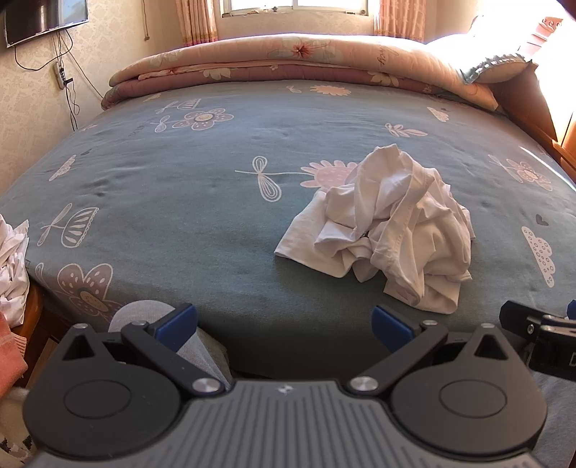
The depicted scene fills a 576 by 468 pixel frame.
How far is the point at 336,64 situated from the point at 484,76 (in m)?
0.674

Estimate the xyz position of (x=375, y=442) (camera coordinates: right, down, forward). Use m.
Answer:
(0.018, 0.040, 0.041)

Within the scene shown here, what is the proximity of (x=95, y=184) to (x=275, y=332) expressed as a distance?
1.693 ft

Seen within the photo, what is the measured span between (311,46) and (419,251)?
1.020 metres

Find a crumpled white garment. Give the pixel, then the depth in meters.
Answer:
(388, 230), 0.239 meters

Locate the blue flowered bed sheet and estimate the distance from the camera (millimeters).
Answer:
(201, 201), 413 millimeters

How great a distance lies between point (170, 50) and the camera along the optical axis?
2033 mm

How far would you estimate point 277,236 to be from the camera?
0.357 meters

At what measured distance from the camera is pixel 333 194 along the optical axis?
33.6 cm

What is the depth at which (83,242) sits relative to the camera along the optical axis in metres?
0.368

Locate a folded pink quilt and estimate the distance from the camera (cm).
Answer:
[288, 61], 94.5 cm

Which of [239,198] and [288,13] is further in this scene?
[288,13]

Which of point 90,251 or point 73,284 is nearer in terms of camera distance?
point 73,284

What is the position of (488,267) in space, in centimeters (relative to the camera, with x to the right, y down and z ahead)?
(29.1, 3.5, 30.2)

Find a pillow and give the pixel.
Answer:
(493, 68)

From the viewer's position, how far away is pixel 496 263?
0.306 metres

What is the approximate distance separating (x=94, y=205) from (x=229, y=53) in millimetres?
918

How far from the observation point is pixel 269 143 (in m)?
0.542

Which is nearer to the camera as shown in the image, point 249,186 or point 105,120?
point 249,186

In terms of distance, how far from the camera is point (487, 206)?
0.395 meters

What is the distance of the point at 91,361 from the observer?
0.193ft
